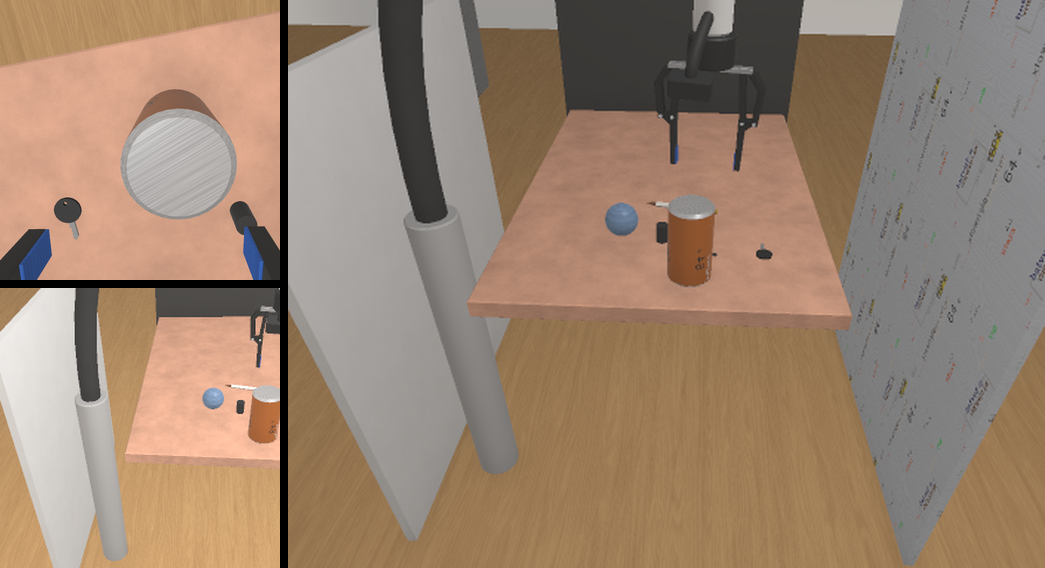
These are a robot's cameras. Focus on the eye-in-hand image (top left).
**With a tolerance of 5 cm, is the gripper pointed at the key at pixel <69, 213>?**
Nope.

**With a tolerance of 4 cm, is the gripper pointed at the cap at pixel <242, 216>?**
Nope.

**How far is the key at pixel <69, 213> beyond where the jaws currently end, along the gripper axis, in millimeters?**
~174 mm.

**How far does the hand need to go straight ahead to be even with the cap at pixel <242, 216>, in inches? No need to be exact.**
~6 in.

